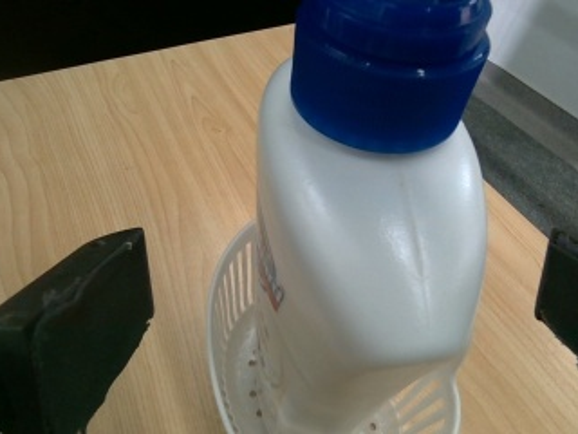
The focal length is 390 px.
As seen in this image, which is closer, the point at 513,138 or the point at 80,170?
the point at 80,170

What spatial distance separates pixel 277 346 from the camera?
12.1cm

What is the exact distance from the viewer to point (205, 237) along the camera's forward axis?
31.2 cm

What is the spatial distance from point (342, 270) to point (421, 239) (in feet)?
0.051

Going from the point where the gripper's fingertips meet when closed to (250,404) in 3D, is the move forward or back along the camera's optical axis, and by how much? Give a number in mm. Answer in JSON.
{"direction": "forward", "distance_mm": 122}

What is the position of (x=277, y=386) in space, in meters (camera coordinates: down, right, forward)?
(0.061, -0.004, 0.141)

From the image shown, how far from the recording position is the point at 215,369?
6.35 inches

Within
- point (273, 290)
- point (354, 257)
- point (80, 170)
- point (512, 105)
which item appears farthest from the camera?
point (512, 105)

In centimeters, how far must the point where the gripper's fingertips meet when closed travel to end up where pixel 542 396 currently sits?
23.1

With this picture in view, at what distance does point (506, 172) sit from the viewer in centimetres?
124.4

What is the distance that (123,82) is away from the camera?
43.3 centimetres

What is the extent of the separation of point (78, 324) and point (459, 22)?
8.0 cm

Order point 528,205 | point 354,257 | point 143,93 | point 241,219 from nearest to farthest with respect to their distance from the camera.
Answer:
point 354,257 < point 241,219 < point 143,93 < point 528,205

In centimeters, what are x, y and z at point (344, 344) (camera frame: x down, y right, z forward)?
(2.4, 1.1, 7.5)

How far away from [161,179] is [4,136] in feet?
0.521

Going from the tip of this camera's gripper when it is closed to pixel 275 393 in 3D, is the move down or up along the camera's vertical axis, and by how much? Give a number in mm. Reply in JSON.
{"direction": "down", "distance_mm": 60}

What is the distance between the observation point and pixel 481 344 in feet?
0.877

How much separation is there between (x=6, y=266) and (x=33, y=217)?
44mm

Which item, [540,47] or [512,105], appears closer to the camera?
[540,47]

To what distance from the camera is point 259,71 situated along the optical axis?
0.458 m

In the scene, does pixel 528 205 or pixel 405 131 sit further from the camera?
pixel 528 205

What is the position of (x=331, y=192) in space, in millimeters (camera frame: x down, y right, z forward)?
(-5, 8, 76)

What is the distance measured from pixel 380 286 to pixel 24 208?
340 mm

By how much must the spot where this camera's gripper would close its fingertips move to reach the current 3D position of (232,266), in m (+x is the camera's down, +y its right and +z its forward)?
(0.018, -0.042, 0.084)

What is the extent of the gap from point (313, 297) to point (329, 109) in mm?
37

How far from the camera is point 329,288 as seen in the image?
0.075 meters

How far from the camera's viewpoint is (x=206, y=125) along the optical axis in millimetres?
396
